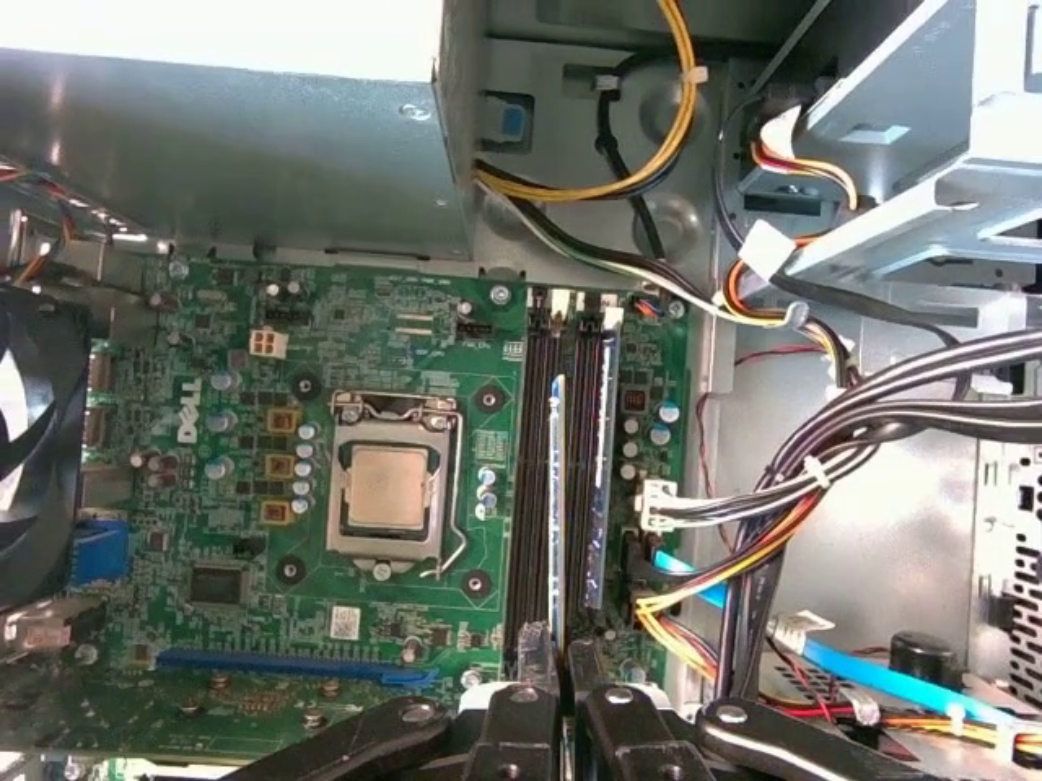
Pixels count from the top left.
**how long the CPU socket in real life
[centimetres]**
7.1

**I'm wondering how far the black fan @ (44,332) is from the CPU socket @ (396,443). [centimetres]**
12.2

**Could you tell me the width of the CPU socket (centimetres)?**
5.0

